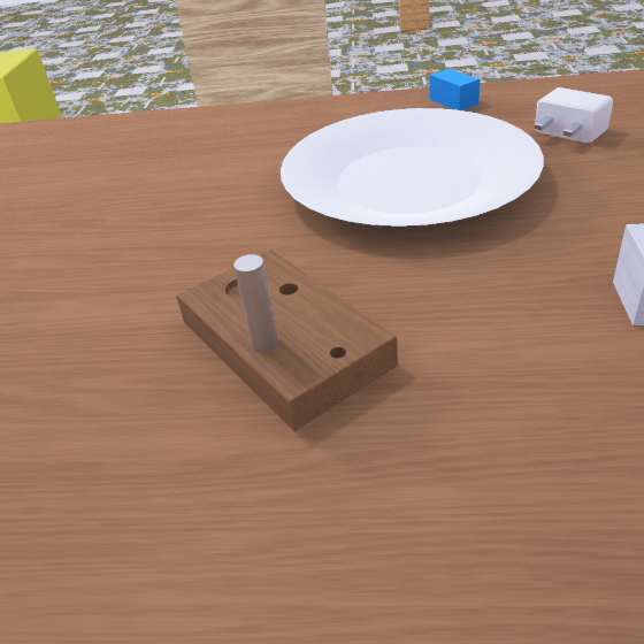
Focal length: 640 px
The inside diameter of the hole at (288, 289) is 0.010 metres.
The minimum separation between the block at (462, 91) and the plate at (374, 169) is 0.041 metres.
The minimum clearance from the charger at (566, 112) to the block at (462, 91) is 0.065 metres.
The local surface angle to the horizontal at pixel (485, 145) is 22 deg.
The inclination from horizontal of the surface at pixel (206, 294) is 0 deg.
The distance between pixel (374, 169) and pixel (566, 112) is 0.143 metres.
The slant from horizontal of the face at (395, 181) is 0 deg.
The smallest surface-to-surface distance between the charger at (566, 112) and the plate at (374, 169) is 0.019 metres.
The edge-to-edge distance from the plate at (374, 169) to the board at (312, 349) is 0.045 metres.
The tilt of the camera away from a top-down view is 51 deg.
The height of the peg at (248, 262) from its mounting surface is 0.045 metres.
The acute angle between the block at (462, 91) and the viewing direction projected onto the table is 27 deg.
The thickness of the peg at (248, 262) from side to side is 0.012 metres.
